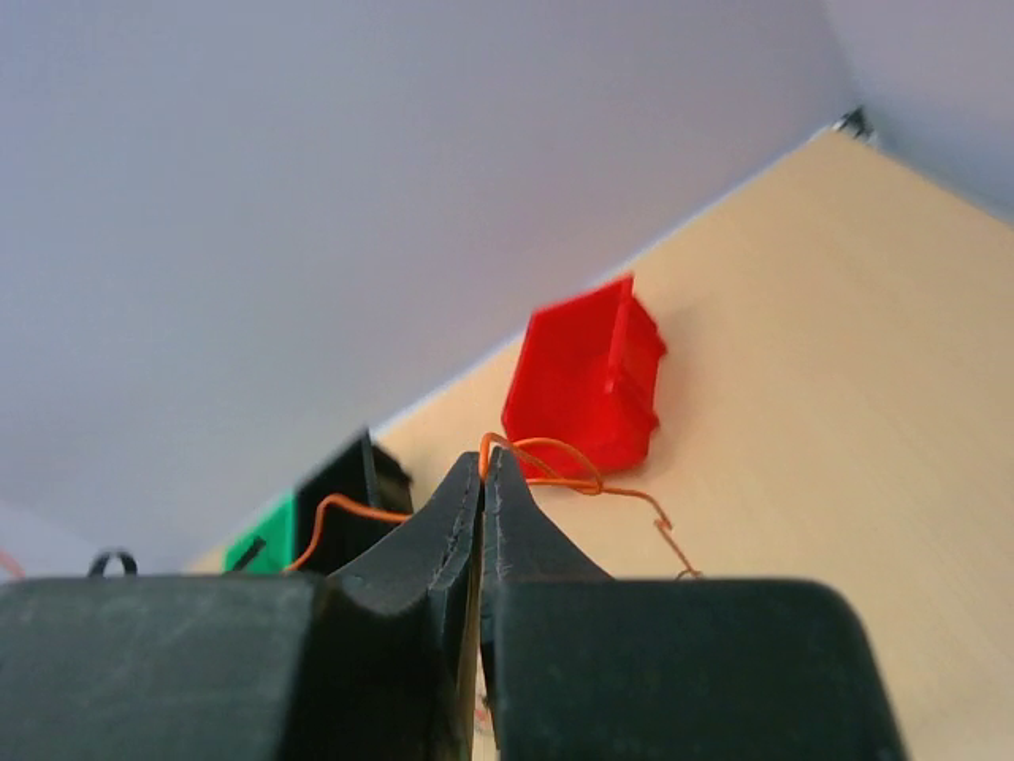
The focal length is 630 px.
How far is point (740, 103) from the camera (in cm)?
63.7
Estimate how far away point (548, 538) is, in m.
0.091
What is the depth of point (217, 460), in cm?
93.2
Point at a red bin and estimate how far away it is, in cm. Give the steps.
Pixel: (587, 373)
Opposite edges: (571, 444), (621, 278)
Span in pixels = sqrt((621 - 571)^2 + (444 - 278)^2) = 173 px
Actual span: about 15.7 cm
Depth = focal length * actual span / span in pixels = 630 * 15.7 / 173 = 57.2 cm
